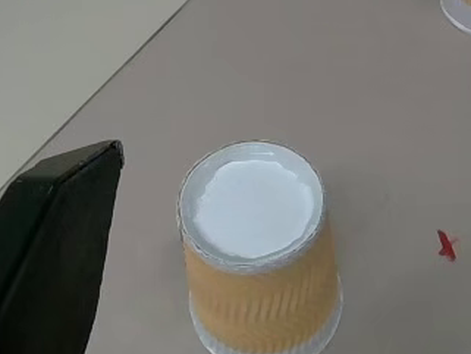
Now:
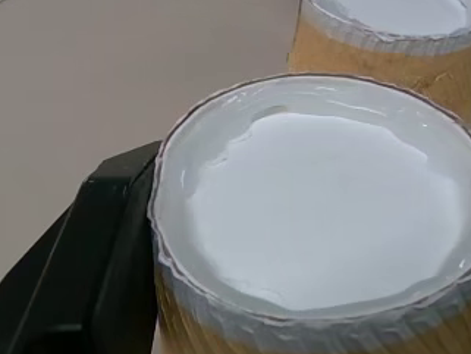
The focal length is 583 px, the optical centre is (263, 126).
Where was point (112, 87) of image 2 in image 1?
[294, 84]
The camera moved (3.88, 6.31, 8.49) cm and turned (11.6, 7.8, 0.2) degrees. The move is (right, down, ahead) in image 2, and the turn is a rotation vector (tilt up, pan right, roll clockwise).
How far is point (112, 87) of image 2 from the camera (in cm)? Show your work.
In image 1: (294, 84)
Lens distortion: small
Without the rotation = (294, 84) rotated by (-11.6, -7.8, -0.2) degrees = (214, 203)
Shift in y = 203 - 87 = 116 px
Pixels from centre = 203 - 126 = 77 px
Depth = (focal length * move down - pixels from centre * move ahead) / shift = (583 * 6.31 - 77 * 8.49) / 116 = (3678.73 - 653.73) / 116 = 3025 / 116 = 26.1 cm
